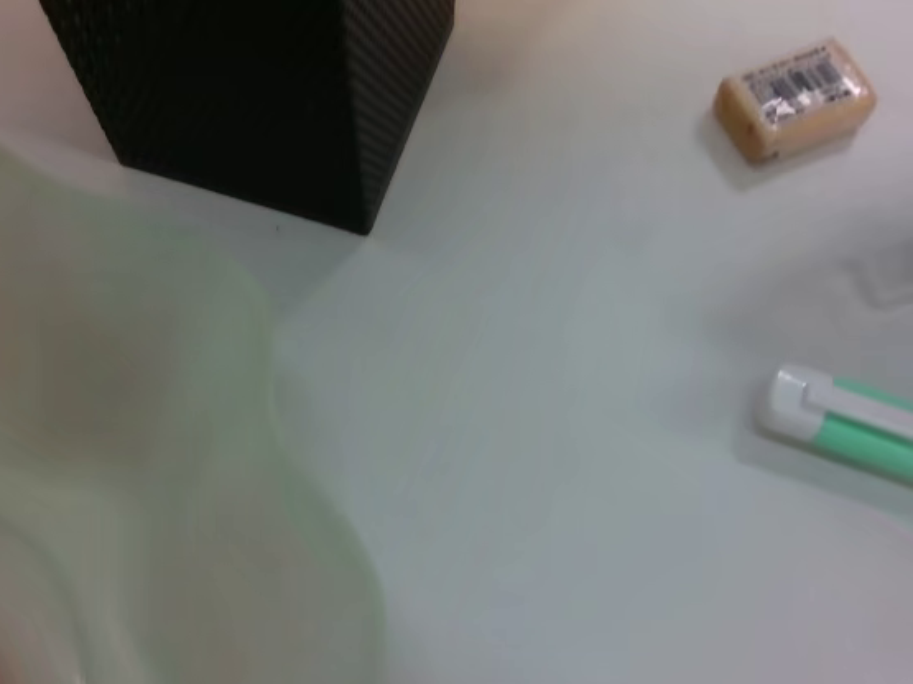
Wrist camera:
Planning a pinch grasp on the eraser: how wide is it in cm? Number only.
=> 2.5
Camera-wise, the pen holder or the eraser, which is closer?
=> pen holder
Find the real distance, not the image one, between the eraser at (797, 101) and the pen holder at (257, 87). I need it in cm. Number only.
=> 13.7
